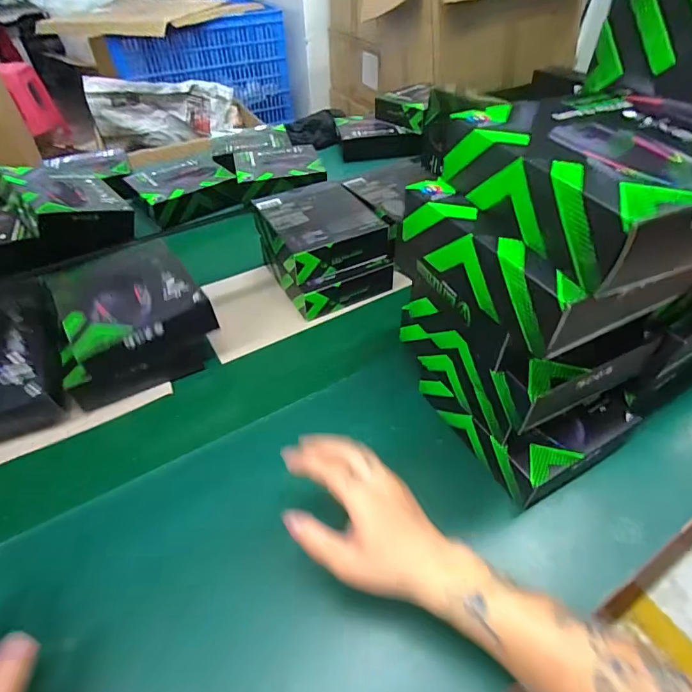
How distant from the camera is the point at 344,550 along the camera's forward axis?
0.333 metres

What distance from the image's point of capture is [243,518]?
0.493 meters

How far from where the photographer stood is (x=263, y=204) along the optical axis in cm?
68.7

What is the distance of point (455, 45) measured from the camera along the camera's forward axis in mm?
1150

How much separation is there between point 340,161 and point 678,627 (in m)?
1.354

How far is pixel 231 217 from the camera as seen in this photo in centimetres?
87.6

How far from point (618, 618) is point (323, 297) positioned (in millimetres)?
1058

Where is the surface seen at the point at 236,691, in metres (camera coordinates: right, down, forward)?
(-0.112, 0.352, 0.435)

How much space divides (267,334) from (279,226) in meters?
0.171

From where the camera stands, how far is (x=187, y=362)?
0.575 meters

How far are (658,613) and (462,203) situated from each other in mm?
1178

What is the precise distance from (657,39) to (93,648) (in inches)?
27.01

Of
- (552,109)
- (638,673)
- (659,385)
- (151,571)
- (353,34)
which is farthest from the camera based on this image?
(353,34)

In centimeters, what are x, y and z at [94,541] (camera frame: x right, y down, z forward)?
(-24.8, 19.2, 42.0)

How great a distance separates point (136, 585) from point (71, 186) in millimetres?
697

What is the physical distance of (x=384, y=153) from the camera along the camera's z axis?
3.297 ft

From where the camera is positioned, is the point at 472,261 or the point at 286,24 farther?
the point at 286,24

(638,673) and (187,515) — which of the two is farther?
(187,515)

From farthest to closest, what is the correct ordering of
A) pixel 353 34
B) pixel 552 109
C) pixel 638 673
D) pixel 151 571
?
pixel 353 34
pixel 151 571
pixel 552 109
pixel 638 673

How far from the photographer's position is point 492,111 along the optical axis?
34.6cm

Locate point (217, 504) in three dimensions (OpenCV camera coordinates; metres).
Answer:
(-0.144, 0.178, 0.480)

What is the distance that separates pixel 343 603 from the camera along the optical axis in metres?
0.504

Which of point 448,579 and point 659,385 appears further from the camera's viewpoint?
point 659,385
